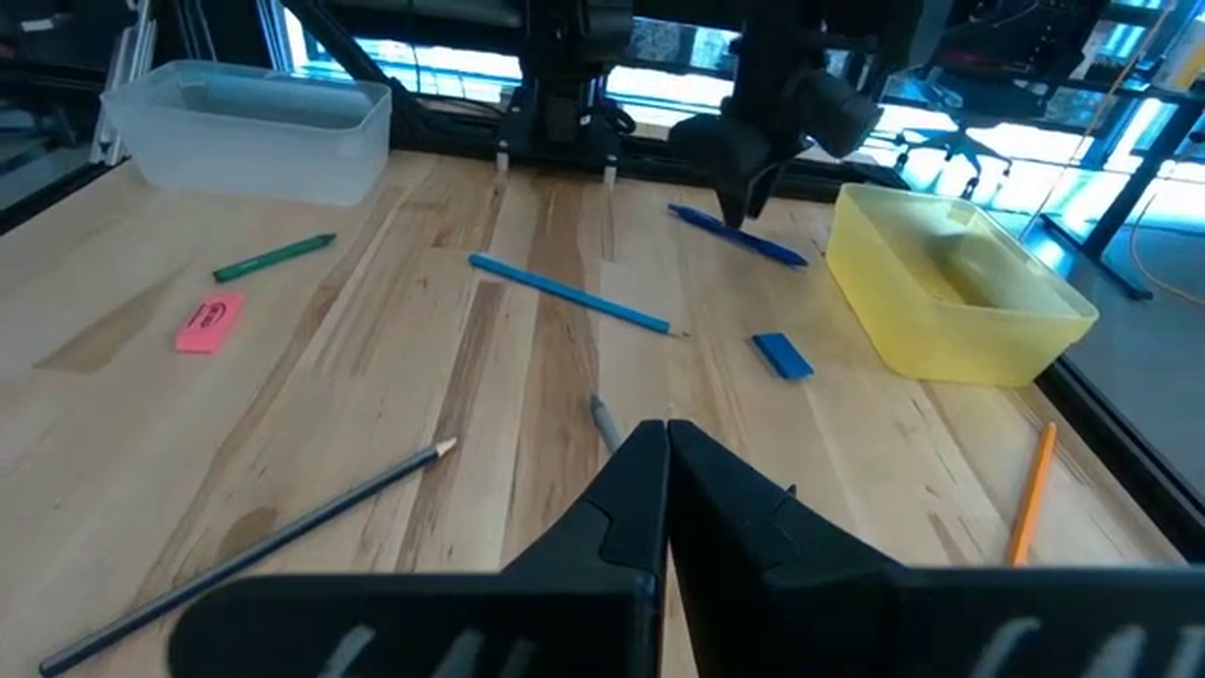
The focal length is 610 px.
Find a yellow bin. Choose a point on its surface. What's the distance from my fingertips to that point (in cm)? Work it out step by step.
Where the fingertips would meet: at (674, 443), depth ≈ 10.9 cm
Yellow bin: at (972, 317), depth ≈ 38.6 cm
Ahead = object depth - fingertip depth = 38.6 - 10.9 = 27.7 cm
Right of the fingertips ≈ 21.7 cm
Down from the fingertips ≈ -3.3 cm
Distance = √(ahead² + right² + down²) = √(27.7² + 21.7² + (-3.3)²) = 35.3 cm
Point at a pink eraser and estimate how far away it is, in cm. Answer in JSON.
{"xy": [208, 328], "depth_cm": 36.1}
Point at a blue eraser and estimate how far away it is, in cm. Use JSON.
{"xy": [793, 368], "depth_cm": 40.8}
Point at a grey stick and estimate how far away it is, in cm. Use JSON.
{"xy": [98, 641], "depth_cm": 21.9}
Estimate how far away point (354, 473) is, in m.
0.297
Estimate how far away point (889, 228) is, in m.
0.538
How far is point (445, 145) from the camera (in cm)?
61.4
